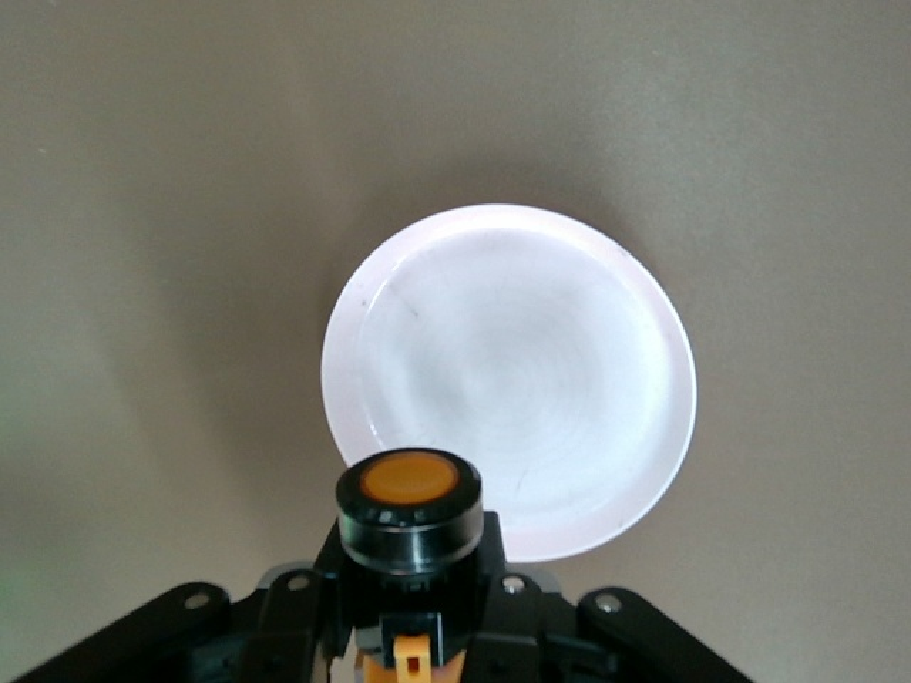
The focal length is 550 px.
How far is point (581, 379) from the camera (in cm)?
27.4
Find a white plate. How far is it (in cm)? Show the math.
Pixel: (501, 337)
Opposite edges: (353, 276), (677, 469)
Span in the image = sqrt((677 - 353)**2 + (469 - 276)**2) = 377 px
Real span ~ 18.4 cm
Depth = focal length * real span / span in the image = 550 * 18.4 / 377 = 26.8 cm
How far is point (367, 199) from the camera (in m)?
0.280
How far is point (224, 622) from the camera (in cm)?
10.9
